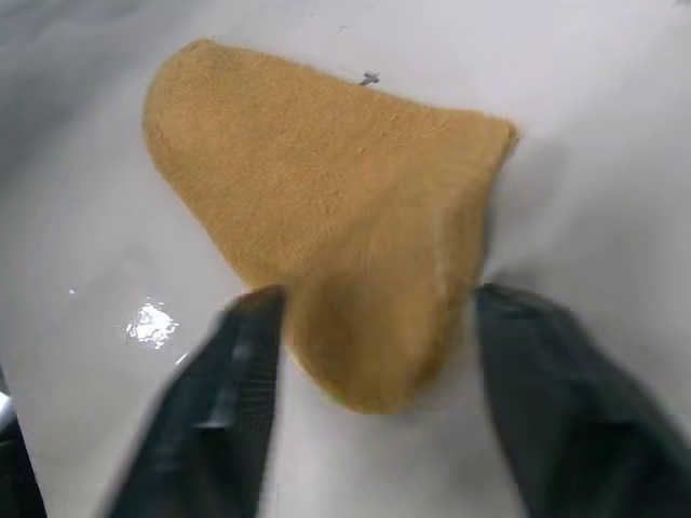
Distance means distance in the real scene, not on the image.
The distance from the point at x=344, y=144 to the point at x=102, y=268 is 11 centimeters.
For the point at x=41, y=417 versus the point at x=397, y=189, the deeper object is the point at x=41, y=417.
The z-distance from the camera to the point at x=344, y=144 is 14 centimeters.
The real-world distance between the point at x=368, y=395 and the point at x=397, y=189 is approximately 6 centimeters.
